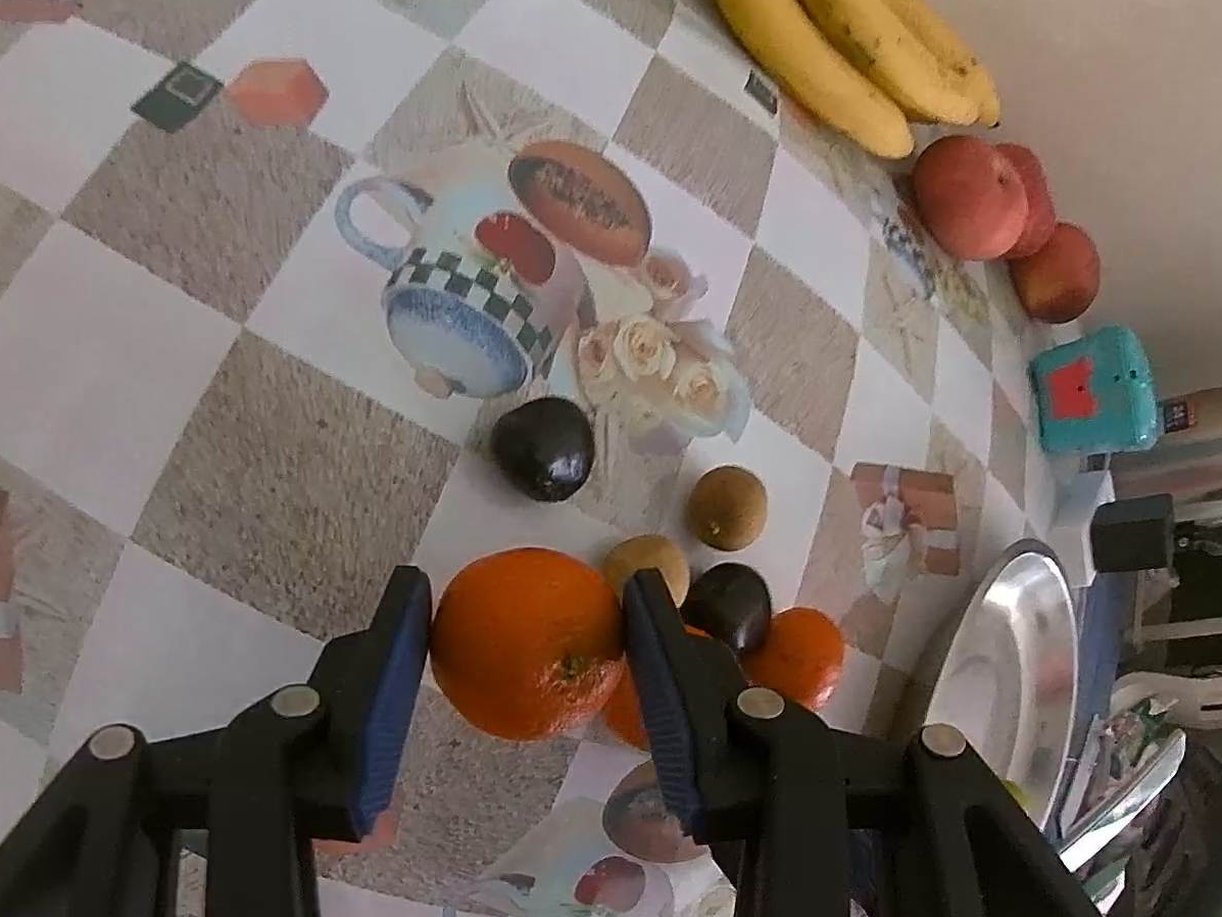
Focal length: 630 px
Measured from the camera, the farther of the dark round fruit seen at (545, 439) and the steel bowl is the steel bowl.
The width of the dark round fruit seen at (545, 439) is 2.5 centimeters.
